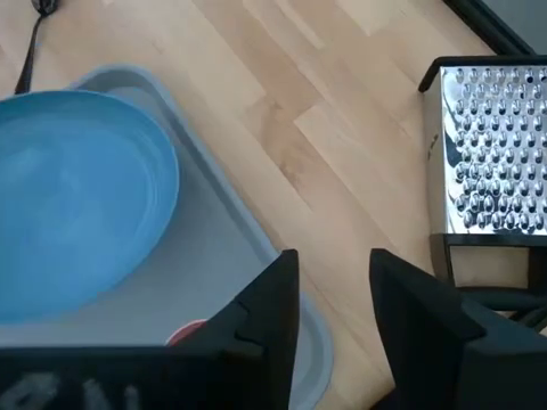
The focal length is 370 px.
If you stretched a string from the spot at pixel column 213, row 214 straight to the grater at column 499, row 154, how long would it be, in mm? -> about 305mm
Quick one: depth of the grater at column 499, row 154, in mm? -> about 343mm
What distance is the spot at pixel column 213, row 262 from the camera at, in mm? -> about 414mm
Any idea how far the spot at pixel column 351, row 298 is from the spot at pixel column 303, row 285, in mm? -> about 53mm
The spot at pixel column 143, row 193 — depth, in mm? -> about 376mm
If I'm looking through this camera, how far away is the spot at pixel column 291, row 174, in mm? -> about 430mm
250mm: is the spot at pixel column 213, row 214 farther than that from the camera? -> yep
